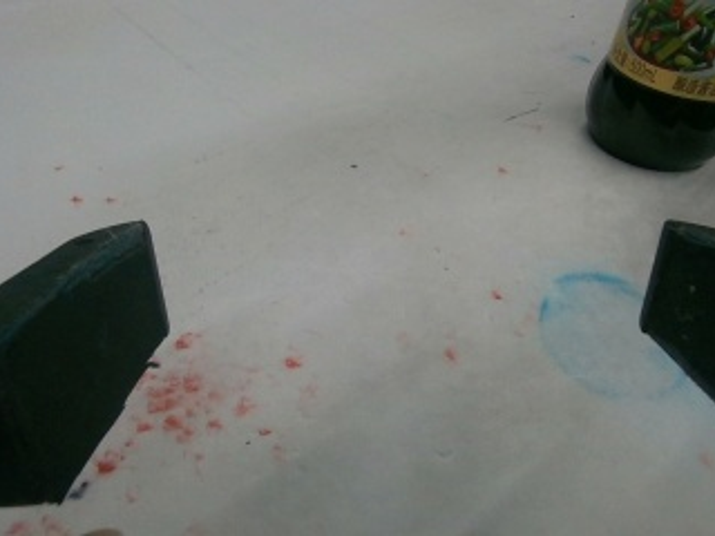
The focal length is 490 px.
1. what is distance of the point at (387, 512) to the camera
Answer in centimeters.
15.0 cm.
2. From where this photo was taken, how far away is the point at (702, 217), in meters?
0.250 m.
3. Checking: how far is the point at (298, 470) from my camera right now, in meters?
0.155 m.
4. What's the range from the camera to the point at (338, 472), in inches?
6.2 in.
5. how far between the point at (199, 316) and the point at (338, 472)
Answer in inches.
3.2 in.
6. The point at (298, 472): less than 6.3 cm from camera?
No.
